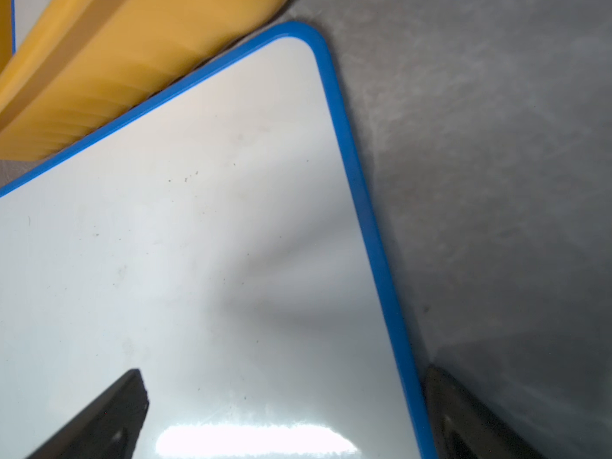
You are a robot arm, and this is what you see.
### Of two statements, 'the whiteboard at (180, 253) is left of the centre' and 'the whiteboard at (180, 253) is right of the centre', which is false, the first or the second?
the second

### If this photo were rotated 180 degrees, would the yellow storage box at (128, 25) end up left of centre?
no

